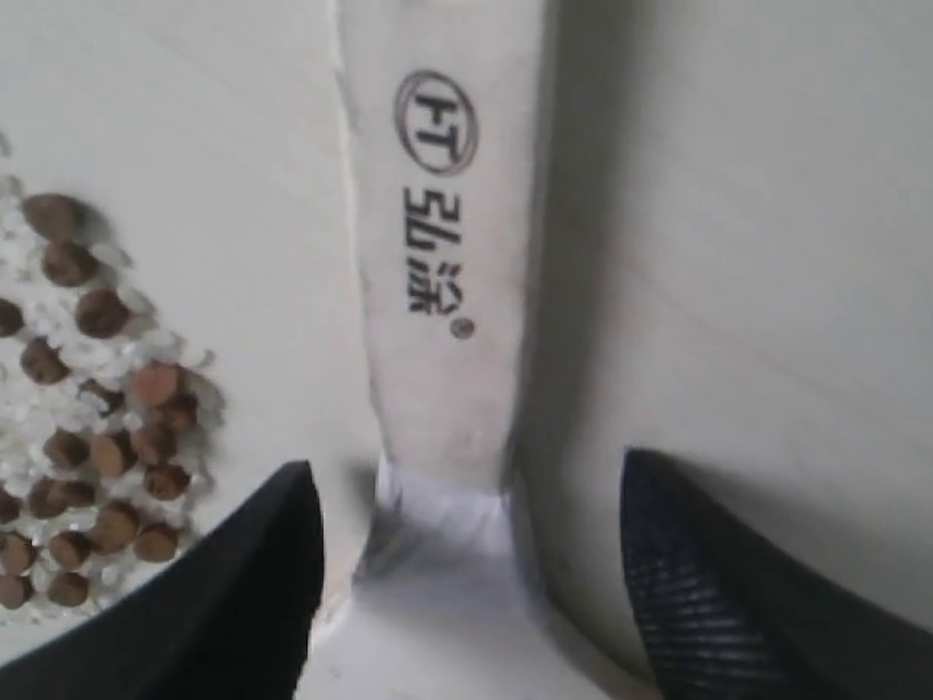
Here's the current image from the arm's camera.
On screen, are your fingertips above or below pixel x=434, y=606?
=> Above.
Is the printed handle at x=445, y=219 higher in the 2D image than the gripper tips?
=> Yep.
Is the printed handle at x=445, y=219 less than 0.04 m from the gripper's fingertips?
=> Nope.
